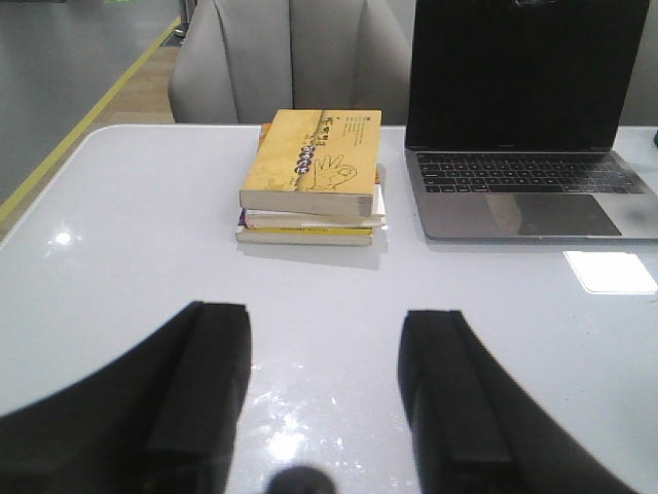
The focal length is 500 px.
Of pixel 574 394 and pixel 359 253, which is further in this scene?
pixel 359 253

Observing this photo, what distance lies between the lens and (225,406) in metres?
0.085

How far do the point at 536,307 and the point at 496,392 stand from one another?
1.462 feet

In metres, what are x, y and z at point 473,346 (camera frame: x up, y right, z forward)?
(-0.024, 0.028, 0.099)

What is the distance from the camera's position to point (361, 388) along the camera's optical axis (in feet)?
1.368

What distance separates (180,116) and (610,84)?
27.80 inches

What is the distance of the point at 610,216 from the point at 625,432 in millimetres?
290

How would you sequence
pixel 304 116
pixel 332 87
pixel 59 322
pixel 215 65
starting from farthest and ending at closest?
pixel 332 87 → pixel 215 65 → pixel 304 116 → pixel 59 322

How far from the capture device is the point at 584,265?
0.543 m

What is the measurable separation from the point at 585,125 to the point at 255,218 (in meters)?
0.490

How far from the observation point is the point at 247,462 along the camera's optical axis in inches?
14.46

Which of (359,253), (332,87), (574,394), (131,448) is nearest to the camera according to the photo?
(131,448)

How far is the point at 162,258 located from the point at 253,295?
11.8 centimetres

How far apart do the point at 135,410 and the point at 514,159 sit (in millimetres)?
705

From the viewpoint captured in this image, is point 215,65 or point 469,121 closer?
point 469,121

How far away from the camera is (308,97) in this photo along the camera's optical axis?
1067mm

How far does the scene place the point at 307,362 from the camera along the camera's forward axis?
43.7 centimetres

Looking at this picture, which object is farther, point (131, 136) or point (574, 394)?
point (131, 136)

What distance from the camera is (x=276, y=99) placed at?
105.2cm

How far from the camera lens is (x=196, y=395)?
0.085 metres

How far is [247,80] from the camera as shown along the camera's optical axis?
1018mm

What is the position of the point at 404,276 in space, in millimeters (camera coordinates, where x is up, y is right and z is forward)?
(-55, 78, 527)

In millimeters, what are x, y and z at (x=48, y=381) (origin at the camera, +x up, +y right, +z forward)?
(-130, -232, 421)
